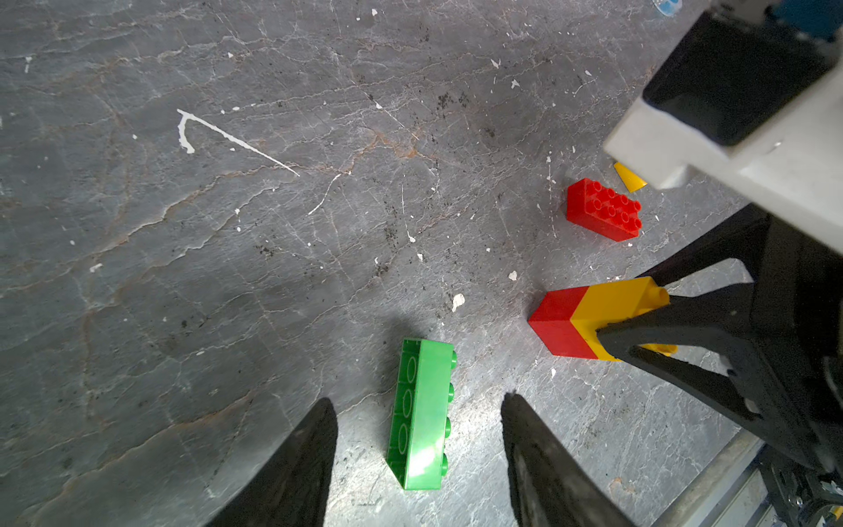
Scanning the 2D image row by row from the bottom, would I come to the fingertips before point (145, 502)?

no

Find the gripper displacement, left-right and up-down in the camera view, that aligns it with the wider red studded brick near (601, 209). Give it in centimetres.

right: 15.3 / up: 0.6

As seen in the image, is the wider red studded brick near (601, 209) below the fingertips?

no

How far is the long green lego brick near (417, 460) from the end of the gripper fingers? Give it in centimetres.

6.0

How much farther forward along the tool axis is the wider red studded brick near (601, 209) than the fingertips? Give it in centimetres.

17.5

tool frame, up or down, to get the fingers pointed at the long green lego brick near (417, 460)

down

